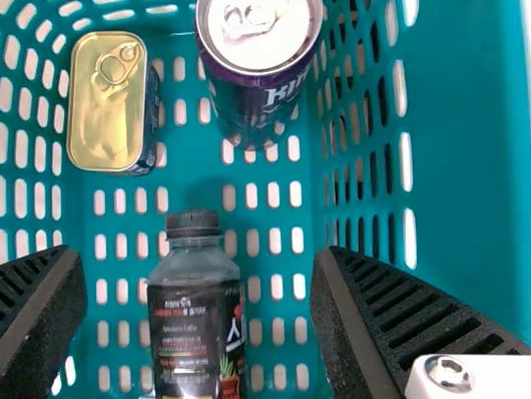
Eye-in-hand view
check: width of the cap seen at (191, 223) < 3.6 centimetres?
yes
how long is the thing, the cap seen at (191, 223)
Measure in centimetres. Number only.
3.8
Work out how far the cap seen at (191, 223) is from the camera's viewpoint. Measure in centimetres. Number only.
26.7
